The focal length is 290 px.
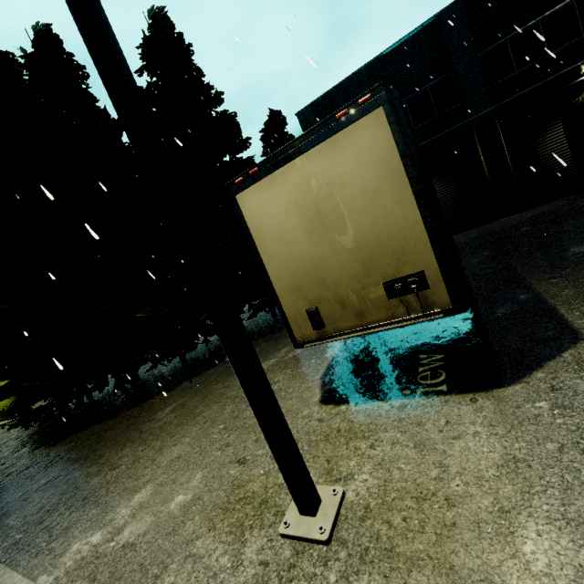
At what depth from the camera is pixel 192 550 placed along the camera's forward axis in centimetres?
297

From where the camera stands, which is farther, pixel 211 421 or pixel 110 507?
pixel 211 421

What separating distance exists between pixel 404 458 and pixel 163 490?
3387mm

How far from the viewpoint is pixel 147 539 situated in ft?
11.1

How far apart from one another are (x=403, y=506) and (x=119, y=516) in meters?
3.85

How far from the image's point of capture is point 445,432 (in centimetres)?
312

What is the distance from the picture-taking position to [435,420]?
11.0ft

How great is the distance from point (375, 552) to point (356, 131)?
3865mm

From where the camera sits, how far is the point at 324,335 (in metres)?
4.06

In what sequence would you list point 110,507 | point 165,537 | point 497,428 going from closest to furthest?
point 497,428, point 165,537, point 110,507

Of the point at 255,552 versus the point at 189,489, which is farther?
the point at 189,489

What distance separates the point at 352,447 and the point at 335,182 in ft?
10.3

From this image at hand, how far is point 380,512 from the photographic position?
2572 mm

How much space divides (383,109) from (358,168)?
1.93 feet

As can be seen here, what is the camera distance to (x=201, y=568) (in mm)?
2740

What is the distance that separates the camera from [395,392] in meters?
4.18

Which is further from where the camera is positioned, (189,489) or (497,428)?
(189,489)

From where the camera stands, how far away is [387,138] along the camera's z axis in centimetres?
305

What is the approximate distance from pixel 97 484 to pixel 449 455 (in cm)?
570

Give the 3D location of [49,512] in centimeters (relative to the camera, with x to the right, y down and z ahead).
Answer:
(-402, 366, 485)

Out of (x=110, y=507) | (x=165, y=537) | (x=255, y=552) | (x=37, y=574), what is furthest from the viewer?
(x=110, y=507)

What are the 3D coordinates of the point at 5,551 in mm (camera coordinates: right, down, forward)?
(-4212, 3810, 4285)

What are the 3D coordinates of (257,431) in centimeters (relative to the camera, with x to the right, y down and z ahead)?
(-55, 223, 468)
